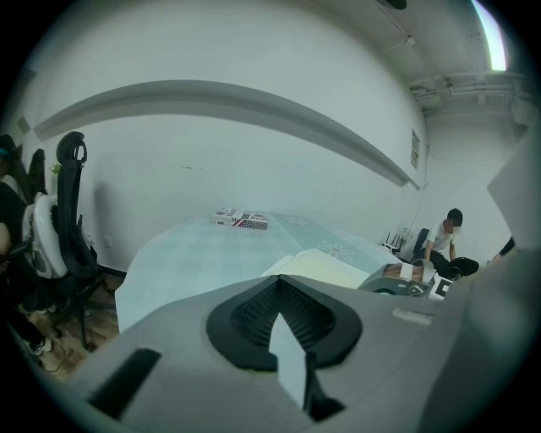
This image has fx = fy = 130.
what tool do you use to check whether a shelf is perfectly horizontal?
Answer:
a spirit level
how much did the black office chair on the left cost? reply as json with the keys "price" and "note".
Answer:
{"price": null, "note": "can't tell the price from a photo"}
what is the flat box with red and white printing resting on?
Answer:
it's resting on the table with the pale bluish cover.
Find the real distance, not the image one, between the spot at pixel x=363, y=212 and the spot near x=241, y=218. Answer in a sentence.
Answer:
A straight line from the spot at pixel x=363, y=212 to the spot near x=241, y=218 would be 136.8 centimeters long.
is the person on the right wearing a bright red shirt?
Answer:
no, the person on the right is wearing a white shirt.
